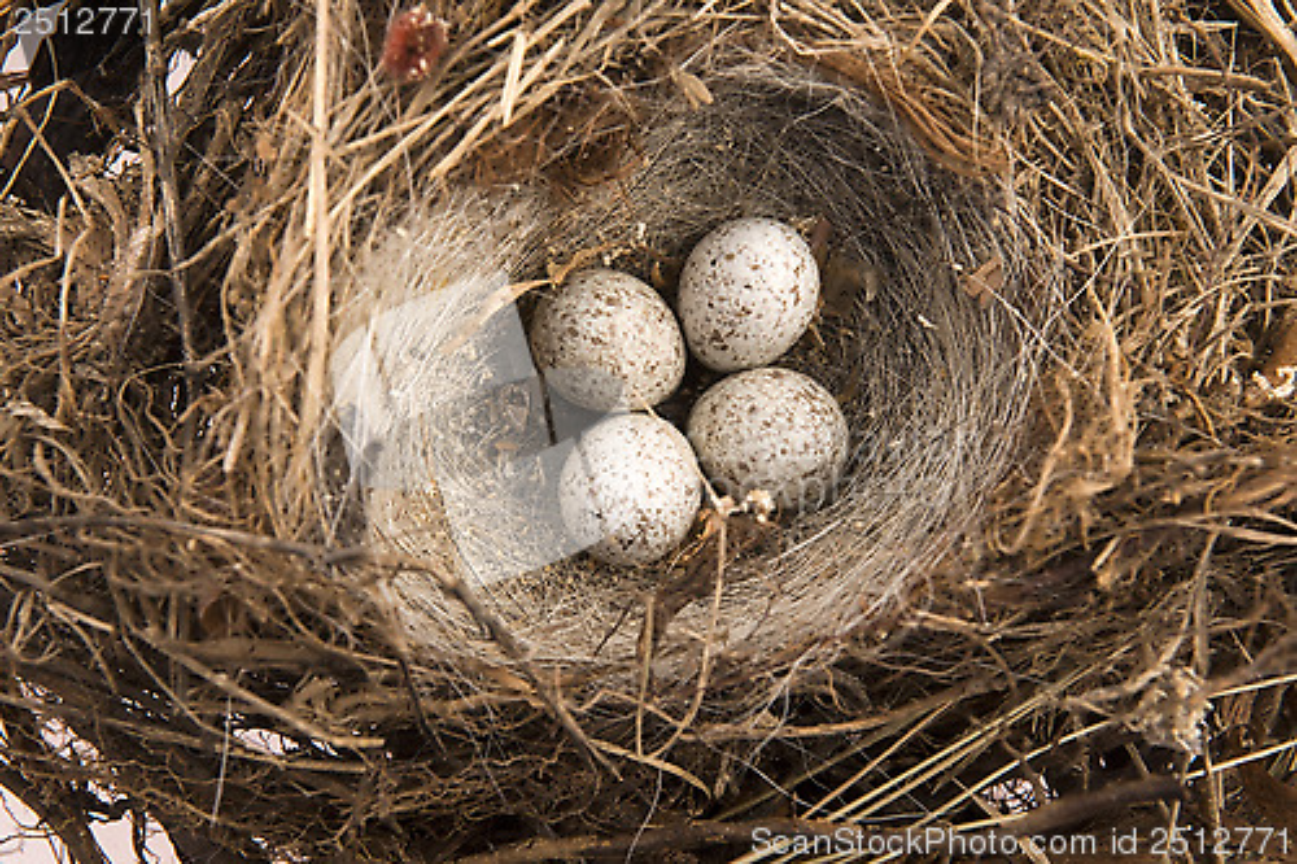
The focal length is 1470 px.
The image puts the nest cup at a depth of 6.9 inches.
The nest cup is approximately 3.1 inches in width.
The image puts the speckled egg at (608, 343) at a depth of 6.6 inches.
